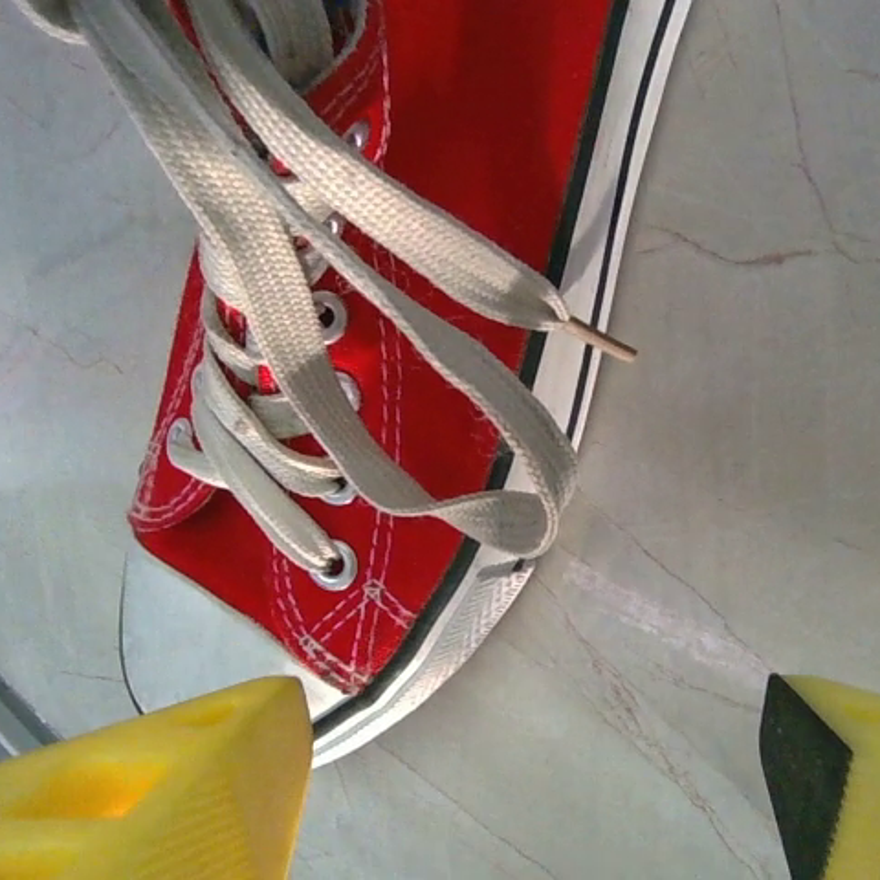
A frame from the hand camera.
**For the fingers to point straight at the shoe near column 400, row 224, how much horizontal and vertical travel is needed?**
1.7 centimeters left, 5.7 centimeters up

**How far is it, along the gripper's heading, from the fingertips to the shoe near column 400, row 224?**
Approximately 2.7 centimeters

